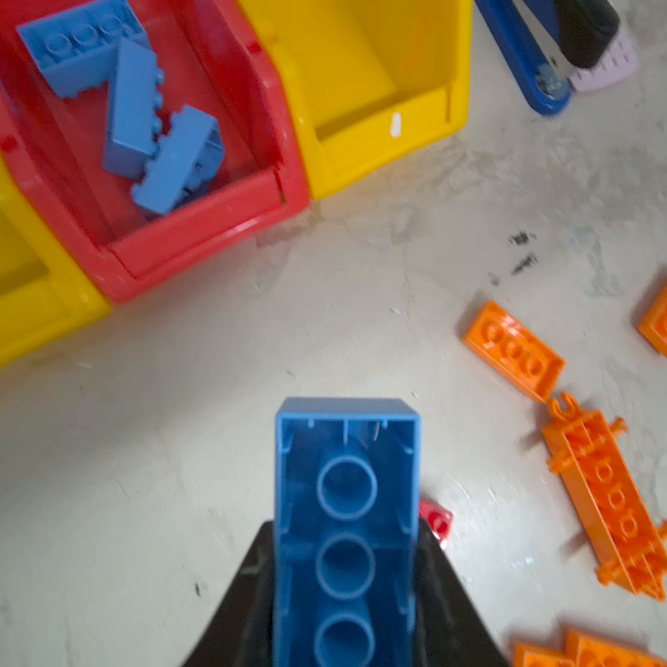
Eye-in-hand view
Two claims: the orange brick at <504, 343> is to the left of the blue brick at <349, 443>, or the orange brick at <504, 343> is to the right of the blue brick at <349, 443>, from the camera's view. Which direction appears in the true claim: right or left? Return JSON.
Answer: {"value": "right"}
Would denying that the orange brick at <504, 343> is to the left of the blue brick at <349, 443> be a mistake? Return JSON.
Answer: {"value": "no"}
